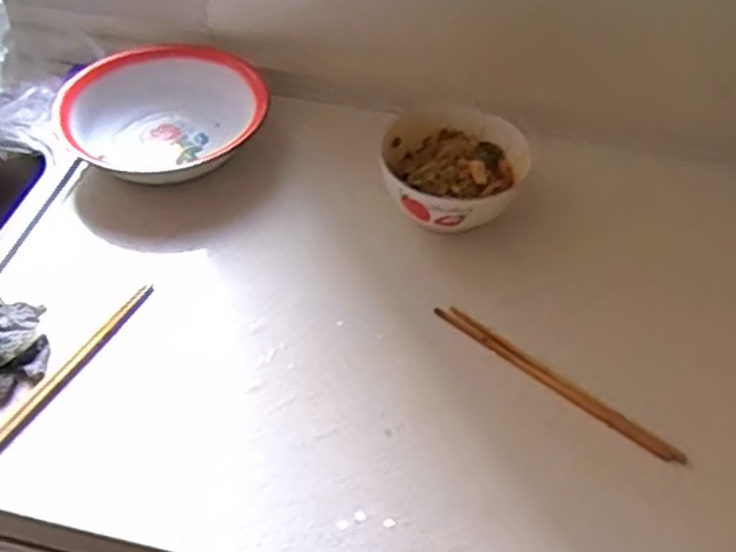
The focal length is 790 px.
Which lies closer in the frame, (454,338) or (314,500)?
(314,500)

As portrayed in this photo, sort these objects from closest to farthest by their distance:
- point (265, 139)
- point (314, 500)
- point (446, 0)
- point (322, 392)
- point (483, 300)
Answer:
point (314, 500) → point (322, 392) → point (483, 300) → point (265, 139) → point (446, 0)

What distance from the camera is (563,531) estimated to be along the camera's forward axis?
0.636m

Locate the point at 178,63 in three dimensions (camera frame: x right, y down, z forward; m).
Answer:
(-0.234, -0.261, 0.963)

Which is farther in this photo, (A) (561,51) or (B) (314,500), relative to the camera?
(A) (561,51)

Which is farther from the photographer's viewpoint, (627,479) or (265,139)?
(265,139)

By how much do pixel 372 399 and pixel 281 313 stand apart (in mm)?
123

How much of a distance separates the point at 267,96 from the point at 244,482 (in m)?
0.459

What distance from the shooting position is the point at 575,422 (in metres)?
0.702

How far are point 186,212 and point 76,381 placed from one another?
0.767ft

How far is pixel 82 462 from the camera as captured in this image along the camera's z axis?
62.4cm

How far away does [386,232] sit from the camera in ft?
2.631

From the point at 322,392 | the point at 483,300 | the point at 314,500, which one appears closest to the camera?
the point at 314,500

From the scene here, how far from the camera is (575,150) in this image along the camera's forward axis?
0.848 m

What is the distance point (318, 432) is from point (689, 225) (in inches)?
17.43

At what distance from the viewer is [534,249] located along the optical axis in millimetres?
790

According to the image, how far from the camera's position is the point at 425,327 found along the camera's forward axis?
749mm

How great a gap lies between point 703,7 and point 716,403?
2.188ft

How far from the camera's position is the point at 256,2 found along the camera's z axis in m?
0.985

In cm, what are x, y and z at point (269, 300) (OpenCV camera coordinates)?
(-9.4, 2.4, 75.3)

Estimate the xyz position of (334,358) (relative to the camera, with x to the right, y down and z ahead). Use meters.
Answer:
(-0.031, 0.075, 0.720)

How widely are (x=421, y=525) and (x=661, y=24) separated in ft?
2.752

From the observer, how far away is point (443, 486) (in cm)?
65.0
